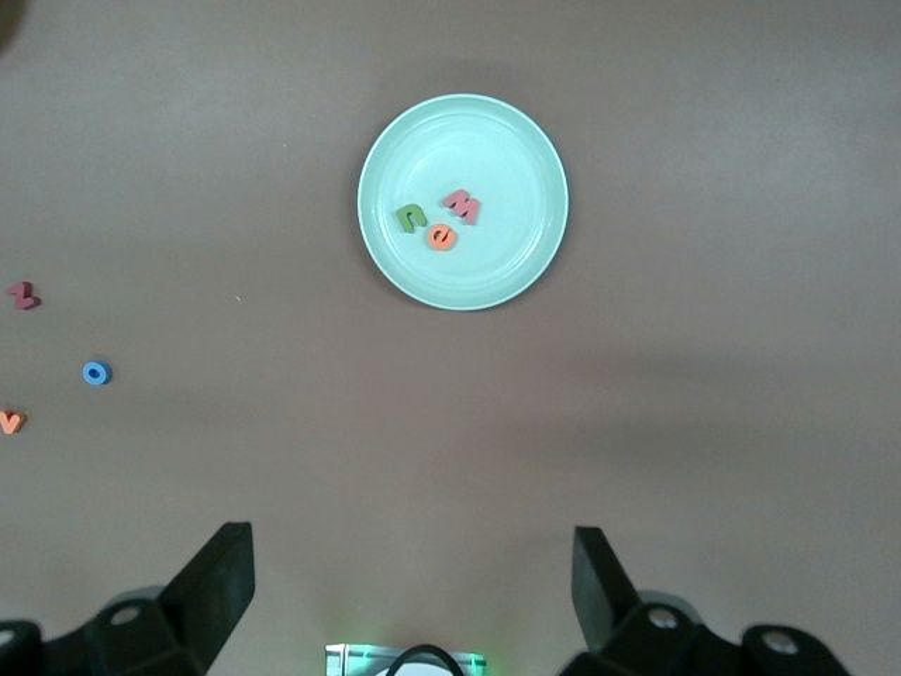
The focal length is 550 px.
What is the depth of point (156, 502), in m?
0.61
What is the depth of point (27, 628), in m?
0.10
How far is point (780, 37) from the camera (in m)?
0.50
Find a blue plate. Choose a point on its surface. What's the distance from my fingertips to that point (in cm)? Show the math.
Where the fingertips would meet: at (418, 538), depth: about 16.4 cm
Blue plate: at (473, 144), depth: about 51.9 cm
Forward = object depth - fingertip depth = 51.9 - 16.4 = 35.5 cm
Right of the fingertips: about 3.0 cm
Down from the fingertips: about -24.7 cm
Straight-line distance = sqrt(forward^2 + right^2 + down^2) = sqrt(35.5^2 + 3.0^2 + (-24.7)^2) = 43.4 cm
